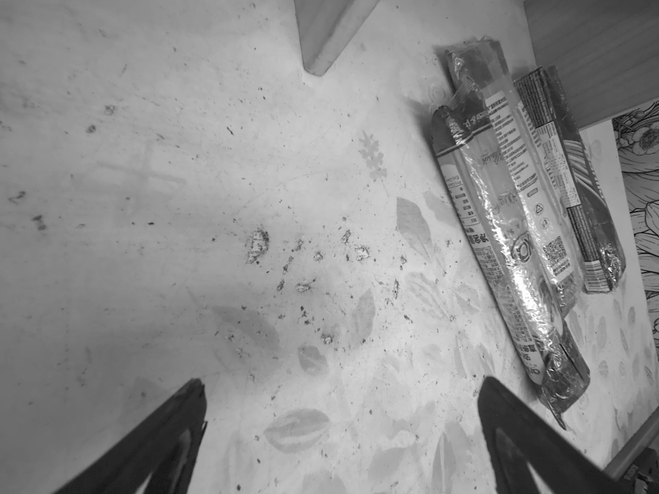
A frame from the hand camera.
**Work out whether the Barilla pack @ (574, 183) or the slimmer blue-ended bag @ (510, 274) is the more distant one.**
Barilla pack

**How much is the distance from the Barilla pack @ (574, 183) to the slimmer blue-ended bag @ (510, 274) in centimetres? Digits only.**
18.4

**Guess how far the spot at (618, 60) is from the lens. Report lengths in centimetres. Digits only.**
30.5

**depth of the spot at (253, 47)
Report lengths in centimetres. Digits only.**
16.6

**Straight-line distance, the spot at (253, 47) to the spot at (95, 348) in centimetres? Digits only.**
16.5

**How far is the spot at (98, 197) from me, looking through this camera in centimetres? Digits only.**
12.3

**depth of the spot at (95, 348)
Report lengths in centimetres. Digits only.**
11.7

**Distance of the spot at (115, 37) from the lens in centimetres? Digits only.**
13.2

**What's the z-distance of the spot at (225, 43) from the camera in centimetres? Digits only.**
15.8

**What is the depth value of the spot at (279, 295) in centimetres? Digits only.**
15.6

